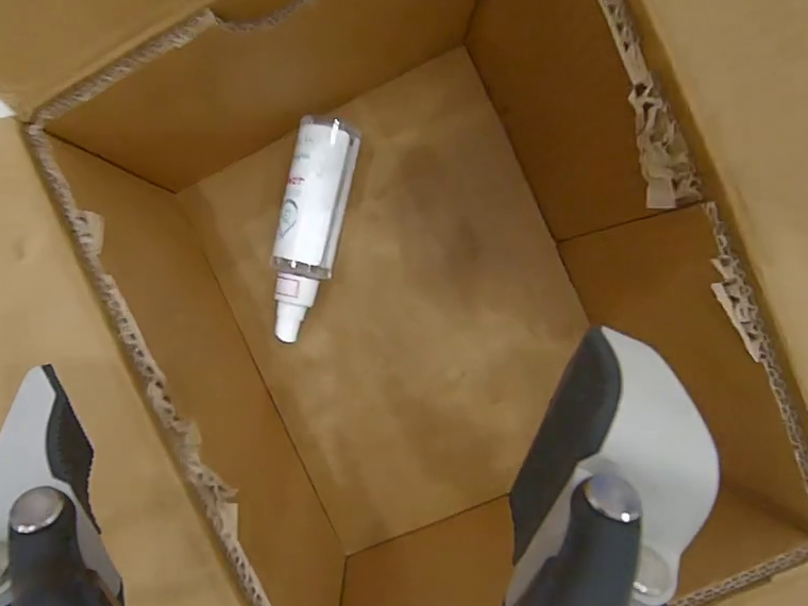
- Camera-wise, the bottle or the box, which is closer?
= box
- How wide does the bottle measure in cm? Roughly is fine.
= 4
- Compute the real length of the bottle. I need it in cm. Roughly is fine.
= 15
